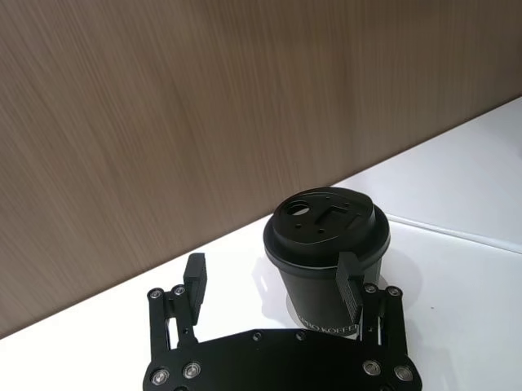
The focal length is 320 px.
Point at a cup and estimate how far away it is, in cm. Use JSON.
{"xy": [320, 281], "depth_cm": 19.5}
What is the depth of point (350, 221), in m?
0.20
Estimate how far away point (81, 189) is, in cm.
30.5
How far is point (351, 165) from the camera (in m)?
0.47
